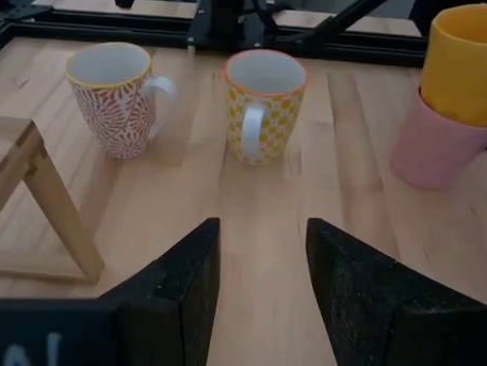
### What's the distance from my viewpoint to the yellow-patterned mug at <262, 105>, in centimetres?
I'd estimate 32.8 cm.

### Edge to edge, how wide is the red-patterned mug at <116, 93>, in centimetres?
Somewhere near 8.2 cm.

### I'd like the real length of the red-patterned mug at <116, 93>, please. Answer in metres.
I'd put the red-patterned mug at <116, 93> at 0.117 m.

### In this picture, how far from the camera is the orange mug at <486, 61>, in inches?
Roughly 10.9 in.

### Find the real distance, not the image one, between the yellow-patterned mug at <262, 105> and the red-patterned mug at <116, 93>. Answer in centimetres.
Looks like 14.0 cm.

